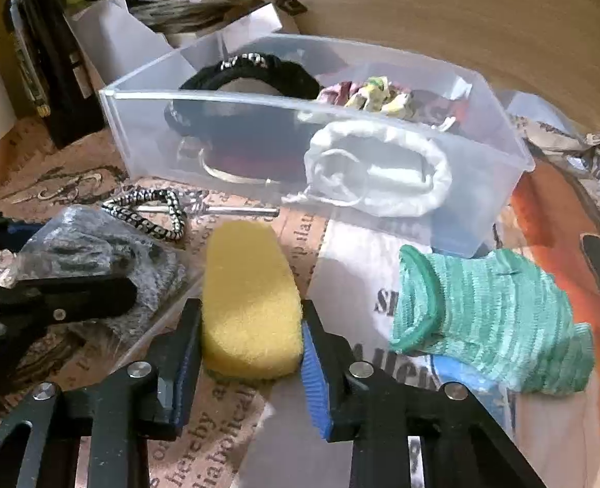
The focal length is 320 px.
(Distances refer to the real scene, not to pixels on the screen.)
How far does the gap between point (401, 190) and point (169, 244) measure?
13.3 cm

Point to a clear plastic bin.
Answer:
(489, 158)

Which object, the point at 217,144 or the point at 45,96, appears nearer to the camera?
the point at 217,144

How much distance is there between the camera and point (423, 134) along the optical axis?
0.131 meters

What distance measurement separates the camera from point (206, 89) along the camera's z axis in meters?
0.158

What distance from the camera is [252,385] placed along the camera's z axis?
0.390ft

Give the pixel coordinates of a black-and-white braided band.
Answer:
(152, 210)

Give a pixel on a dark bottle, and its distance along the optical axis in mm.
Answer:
(38, 39), 195 mm

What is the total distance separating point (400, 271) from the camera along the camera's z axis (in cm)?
16.0

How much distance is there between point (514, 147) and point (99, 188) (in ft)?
0.936

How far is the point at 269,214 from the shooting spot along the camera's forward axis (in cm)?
19.1

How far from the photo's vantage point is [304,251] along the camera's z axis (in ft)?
0.564

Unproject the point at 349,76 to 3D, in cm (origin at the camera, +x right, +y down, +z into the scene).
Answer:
(5.3, -15.8, 27.5)

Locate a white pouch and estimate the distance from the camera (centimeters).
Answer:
[380,174], 15.7 centimeters

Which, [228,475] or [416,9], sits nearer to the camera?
[228,475]

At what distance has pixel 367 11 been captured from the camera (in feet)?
0.968

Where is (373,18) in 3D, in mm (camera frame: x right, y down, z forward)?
(98, -258, 300)

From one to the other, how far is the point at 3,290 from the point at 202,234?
0.117 metres

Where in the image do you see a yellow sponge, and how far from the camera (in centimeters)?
(251, 293), 11.3 centimeters

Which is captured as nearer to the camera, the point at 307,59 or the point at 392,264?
the point at 392,264

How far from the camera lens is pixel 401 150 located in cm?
14.2

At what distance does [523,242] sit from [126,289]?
240 mm

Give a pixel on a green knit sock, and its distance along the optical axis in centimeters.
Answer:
(489,319), 12.3 centimeters
